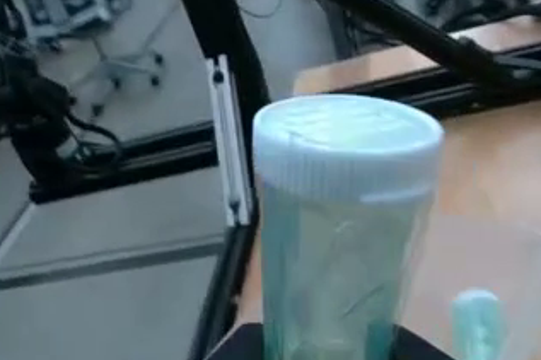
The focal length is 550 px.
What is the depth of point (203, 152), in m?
0.561
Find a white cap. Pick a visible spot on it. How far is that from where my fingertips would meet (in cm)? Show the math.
Where the fingertips would meet: pixel (327, 342), depth: about 10.9 cm
White cap: pixel (349, 147), depth: about 7.2 cm
Forward = object depth - fingertip depth = 7.2 - 10.9 = -3.7 cm
Right of the fingertips: about -0.1 cm
Down from the fingertips: about -3.2 cm
Distance = sqrt(forward^2 + right^2 + down^2) = sqrt((-3.7)^2 + (-0.1)^2 + (-3.2)^2) = 4.9 cm
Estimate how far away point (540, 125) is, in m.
0.447
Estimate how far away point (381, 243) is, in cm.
7.8
